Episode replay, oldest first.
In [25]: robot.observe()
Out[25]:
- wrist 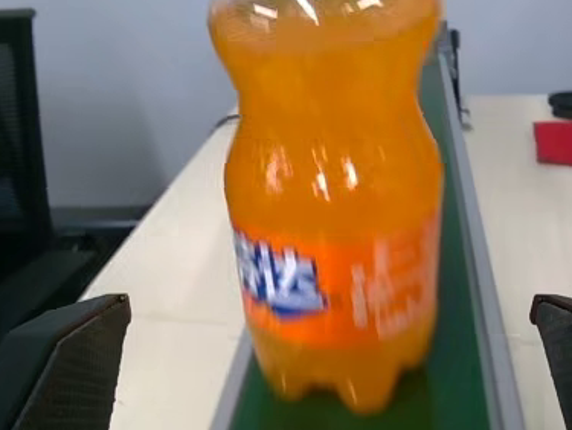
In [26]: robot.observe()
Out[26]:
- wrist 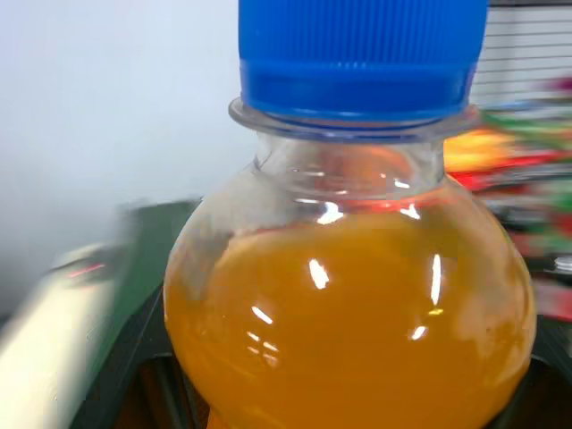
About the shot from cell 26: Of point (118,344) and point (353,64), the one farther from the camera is point (118,344).
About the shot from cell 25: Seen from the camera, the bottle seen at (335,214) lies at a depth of 6 inches.
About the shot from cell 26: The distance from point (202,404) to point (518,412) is 2 inches.
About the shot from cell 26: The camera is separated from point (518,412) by 3 inches.
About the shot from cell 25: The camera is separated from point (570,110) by 22 inches.
